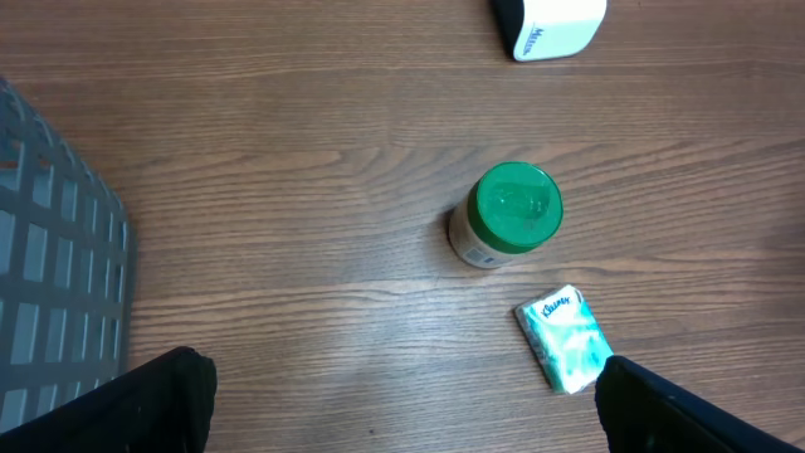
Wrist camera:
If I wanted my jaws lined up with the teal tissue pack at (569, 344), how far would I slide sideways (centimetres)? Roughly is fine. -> right 13
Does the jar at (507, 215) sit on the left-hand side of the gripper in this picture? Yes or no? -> no
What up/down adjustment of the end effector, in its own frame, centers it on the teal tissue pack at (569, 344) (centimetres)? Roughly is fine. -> down 15
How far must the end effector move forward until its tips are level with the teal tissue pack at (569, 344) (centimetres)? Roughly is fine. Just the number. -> 18
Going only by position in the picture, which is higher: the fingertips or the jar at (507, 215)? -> the jar at (507, 215)
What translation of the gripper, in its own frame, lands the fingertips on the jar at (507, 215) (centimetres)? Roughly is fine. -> right 7, down 5 and forward 19
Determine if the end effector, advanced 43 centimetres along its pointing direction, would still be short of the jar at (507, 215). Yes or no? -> no
